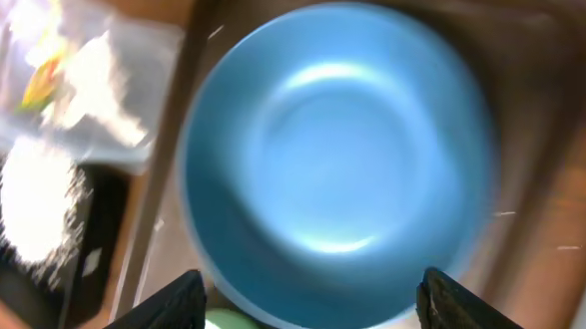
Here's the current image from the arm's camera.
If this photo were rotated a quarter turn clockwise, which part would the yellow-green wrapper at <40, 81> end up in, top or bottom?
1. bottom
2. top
2
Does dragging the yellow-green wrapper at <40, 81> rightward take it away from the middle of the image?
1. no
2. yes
1
